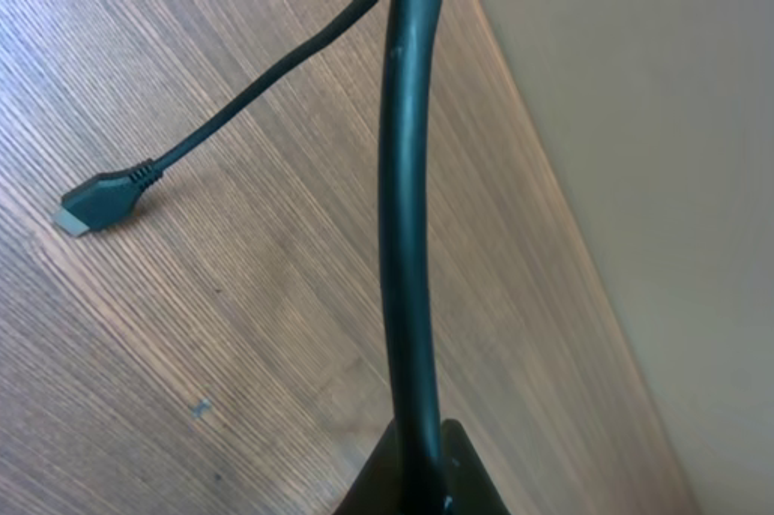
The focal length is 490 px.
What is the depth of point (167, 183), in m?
0.257
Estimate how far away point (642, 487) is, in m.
0.597
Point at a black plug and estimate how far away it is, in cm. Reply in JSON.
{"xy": [99, 201], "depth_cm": 22.6}
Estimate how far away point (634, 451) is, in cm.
58.5
